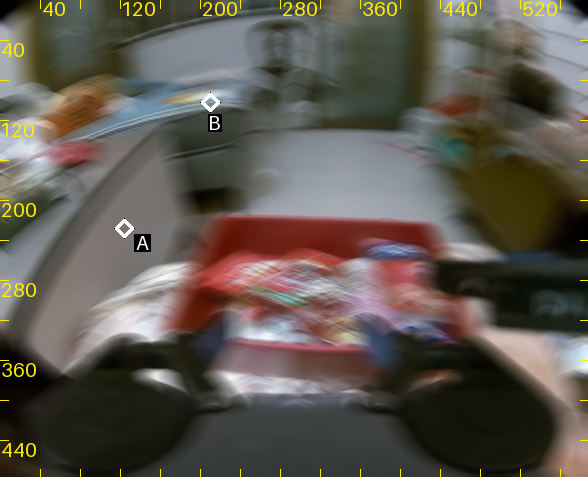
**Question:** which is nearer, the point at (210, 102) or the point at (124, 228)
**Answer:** the point at (124, 228)

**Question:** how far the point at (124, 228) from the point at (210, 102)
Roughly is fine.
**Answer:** 45 cm

